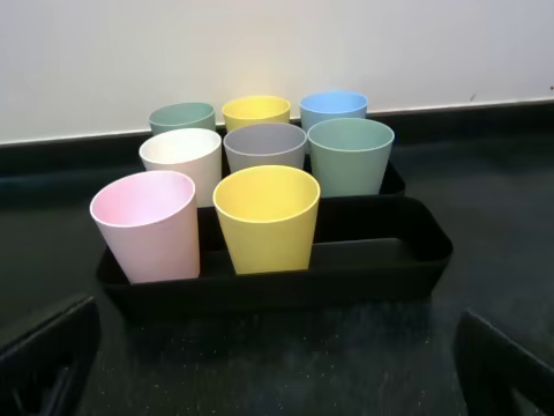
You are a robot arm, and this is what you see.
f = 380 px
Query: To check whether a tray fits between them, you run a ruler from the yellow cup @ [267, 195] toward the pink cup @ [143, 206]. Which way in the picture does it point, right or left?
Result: left
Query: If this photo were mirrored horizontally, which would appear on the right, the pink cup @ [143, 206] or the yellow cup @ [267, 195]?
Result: the pink cup
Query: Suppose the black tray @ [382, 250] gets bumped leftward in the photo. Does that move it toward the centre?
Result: yes
